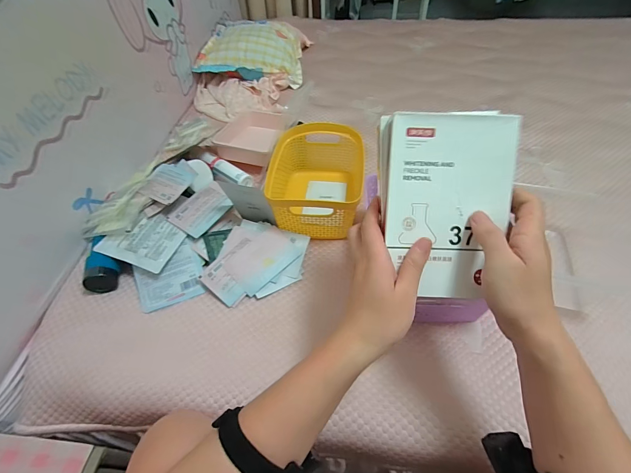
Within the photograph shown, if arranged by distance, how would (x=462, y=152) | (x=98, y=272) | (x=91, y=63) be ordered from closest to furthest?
(x=462, y=152)
(x=98, y=272)
(x=91, y=63)

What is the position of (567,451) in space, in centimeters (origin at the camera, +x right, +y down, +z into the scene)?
(20.1, 17.2, 25.3)

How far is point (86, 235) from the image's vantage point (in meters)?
0.577

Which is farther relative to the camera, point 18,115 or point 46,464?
point 18,115

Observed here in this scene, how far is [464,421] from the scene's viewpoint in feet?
1.329

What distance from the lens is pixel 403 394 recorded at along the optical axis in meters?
0.425

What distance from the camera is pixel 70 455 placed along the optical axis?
1.370 ft

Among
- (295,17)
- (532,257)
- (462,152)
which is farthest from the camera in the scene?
(295,17)

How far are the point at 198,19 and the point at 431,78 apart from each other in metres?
0.759

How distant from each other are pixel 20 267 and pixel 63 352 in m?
0.151

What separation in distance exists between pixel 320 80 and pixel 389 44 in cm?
35.9

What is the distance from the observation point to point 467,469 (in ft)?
1.267

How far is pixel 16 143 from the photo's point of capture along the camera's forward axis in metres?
0.466

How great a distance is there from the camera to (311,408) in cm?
28.0

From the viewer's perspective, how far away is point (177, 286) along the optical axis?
540mm

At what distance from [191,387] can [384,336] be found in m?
0.299

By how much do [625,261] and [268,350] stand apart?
619 mm

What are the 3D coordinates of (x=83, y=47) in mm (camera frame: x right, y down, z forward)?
(-423, -346, 579)

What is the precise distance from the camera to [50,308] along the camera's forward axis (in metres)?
0.535

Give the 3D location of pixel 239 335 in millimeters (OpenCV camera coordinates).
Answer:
(-117, 152, 485)

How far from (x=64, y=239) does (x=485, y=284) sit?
2.141ft

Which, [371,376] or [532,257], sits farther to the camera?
[371,376]
